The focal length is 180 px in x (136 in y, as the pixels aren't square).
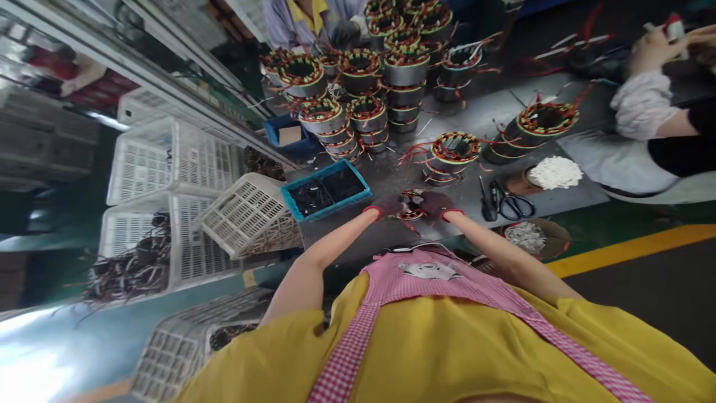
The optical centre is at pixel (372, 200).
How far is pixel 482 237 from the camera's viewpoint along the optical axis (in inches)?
14.36

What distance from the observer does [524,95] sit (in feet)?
2.091

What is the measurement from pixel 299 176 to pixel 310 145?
7.27 inches

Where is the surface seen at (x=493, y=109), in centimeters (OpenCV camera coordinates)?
(45.6, -45.3, 65.8)

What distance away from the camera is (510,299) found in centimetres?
22.7

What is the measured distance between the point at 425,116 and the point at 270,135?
2.009 feet

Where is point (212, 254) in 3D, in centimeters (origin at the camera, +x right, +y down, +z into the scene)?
(-87.6, 39.9, 96.4)

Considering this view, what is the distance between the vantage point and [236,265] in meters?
1.048

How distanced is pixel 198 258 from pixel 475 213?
131.9 cm

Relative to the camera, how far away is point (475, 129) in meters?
0.669

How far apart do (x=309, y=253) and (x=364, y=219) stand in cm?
14.9

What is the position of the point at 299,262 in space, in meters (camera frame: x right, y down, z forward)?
(-0.132, 0.152, 0.321)

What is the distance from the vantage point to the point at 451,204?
1.597ft

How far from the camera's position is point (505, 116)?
2.089 ft

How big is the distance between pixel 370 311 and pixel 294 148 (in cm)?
67.2

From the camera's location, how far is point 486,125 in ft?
2.151

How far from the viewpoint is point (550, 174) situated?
438mm

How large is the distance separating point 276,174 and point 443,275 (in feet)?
4.094
